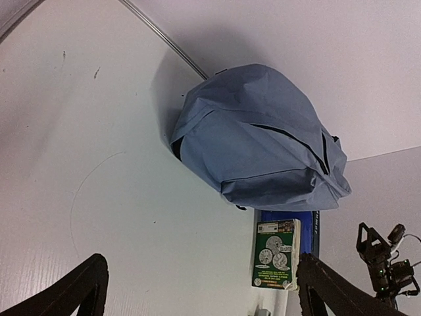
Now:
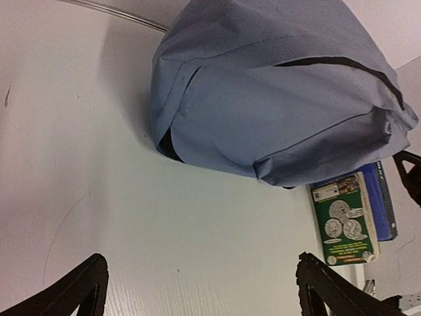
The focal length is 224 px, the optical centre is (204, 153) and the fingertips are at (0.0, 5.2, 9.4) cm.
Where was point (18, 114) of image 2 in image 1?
[100, 87]
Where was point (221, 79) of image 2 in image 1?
[222, 120]
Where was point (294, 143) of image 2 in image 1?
[252, 176]
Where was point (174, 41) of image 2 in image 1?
[208, 92]
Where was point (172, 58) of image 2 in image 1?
[204, 100]
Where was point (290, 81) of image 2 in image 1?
[258, 135]
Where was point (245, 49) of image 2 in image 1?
[239, 111]
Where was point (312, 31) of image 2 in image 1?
[274, 114]
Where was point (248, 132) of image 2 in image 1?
[226, 158]
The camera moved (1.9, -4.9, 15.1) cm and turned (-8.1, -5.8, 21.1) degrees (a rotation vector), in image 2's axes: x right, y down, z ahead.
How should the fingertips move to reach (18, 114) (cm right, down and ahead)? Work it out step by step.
Same point in image 1: (100, 87)
Lens distortion: too large to triangulate
Depth by eye ~ 16.8 cm
Right of the camera ~ -18.6 cm
Down from the camera ~ -3.9 cm
From the fingertips = (right, down, depth) - fingertips = (-18.6, -3.9, 16.8) - (0.0, 5.2, 9.4) = (-18.6, -9.1, 7.4) cm
Between the fingers? no
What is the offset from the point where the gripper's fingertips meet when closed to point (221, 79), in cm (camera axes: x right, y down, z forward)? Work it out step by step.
Same point in image 1: (222, 120)
Lens distortion: small
With the camera's turn undone = (222, 120) rotated by (8.1, 5.8, -21.1) degrees = (226, 78)
Shift in x = 226 - 221 = 5 px, too small to triangulate
Depth by eye ~ 18.7 cm
Right of the camera ~ 1.4 cm
Down from the camera ~ -6.4 cm
From the fingertips = (right, down, depth) - fingertips = (1.4, -6.4, 18.7) - (0.0, 5.2, 9.4) = (1.4, -11.6, 9.3) cm
Between the fingers? no
